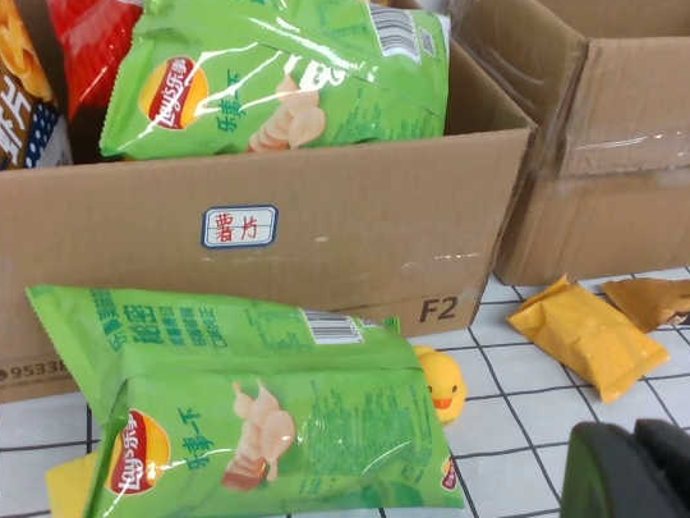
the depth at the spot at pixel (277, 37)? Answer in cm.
37.5 cm
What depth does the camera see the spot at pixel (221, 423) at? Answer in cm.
33.0 cm
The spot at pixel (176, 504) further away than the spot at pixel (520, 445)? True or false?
false
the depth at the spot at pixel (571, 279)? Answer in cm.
57.1 cm
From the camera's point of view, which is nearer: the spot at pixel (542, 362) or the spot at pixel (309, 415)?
the spot at pixel (309, 415)
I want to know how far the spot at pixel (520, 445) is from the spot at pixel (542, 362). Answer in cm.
7.4 cm
